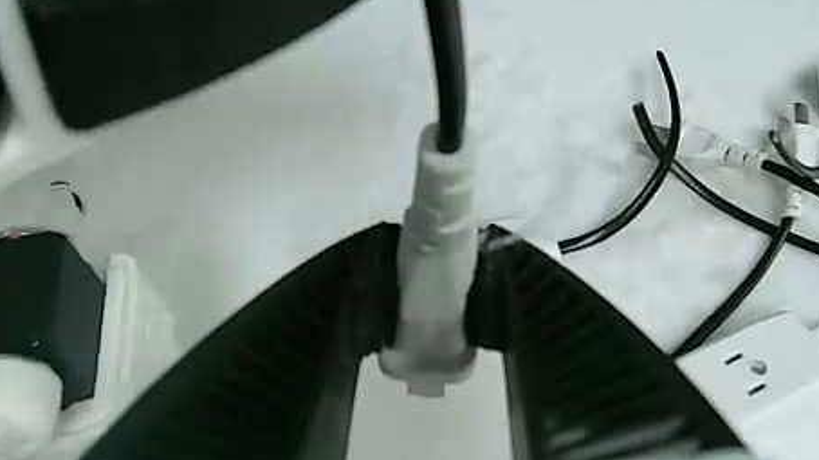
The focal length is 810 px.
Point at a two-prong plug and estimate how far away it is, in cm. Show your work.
Pixel: (435, 206)
Endpoints: (398, 254), (474, 267)
Size in the image = √((474 - 398)² + (267 - 254)²) = 77 px
Actual size ≈ 1.1 cm
Depth = focal length × actual size / size in the image = 810 × 1.1 / 77 = 11.6 cm
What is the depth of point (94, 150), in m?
0.38
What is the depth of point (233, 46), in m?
0.13
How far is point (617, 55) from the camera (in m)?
0.40
